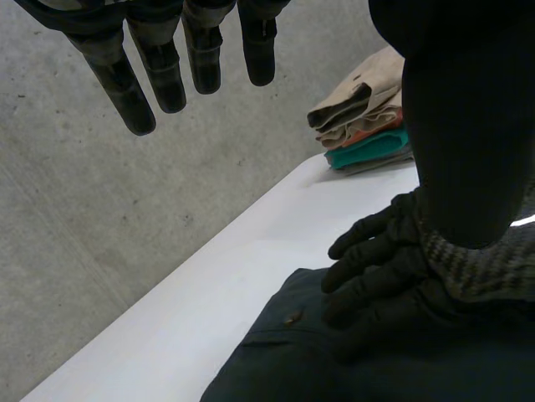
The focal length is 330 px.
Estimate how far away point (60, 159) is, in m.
0.60
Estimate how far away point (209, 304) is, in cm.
49.5
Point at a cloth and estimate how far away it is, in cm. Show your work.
Pixel: (385, 142)
Endpoints: (364, 139), (371, 159)
Size in the image = sqrt((371 - 364)**2 + (159 - 139)**2) = 21 px
Actual size ~ 4.0 cm
Depth = focal length * actual size / size in the image = 330 * 4.0 / 21 = 62.9 cm
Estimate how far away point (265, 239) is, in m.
0.61
